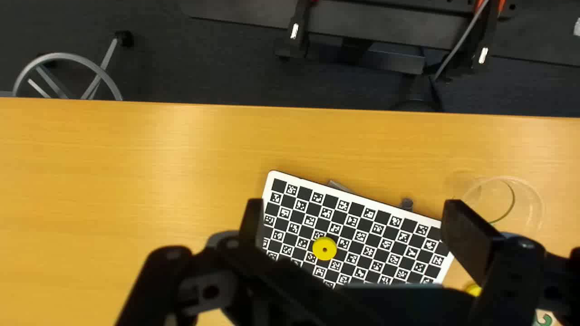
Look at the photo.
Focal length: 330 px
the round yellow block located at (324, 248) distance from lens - 51.1 centimetres
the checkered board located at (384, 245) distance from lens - 50.4 centimetres
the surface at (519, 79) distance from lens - 135.9 centimetres
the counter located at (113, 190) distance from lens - 55.3 centimetres
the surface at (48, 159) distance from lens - 55.5 centimetres
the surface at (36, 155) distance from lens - 55.6 centimetres
